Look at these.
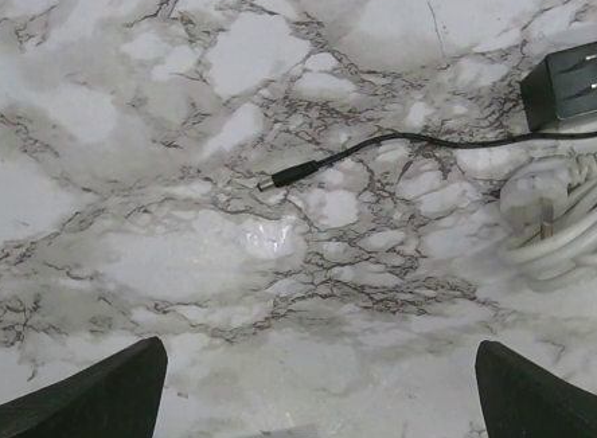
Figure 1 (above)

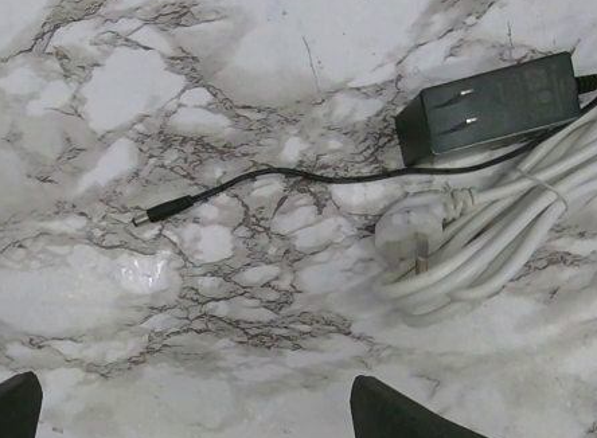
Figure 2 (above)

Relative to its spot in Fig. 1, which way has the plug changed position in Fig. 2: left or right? left
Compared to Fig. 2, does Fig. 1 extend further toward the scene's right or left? left
